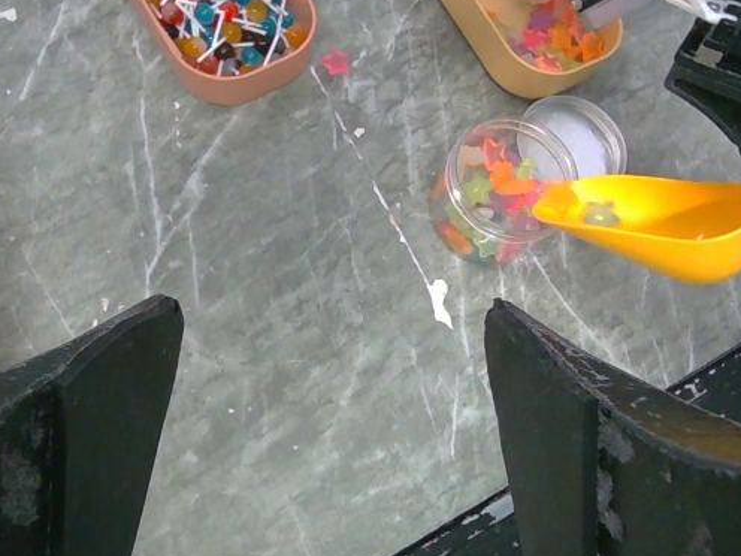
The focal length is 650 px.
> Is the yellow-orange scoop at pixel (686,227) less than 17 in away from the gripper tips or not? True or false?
true
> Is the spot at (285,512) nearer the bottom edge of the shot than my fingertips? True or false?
true
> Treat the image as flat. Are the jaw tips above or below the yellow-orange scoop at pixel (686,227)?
below
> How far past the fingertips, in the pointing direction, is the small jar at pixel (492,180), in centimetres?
21.1 cm
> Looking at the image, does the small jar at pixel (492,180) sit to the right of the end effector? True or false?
true
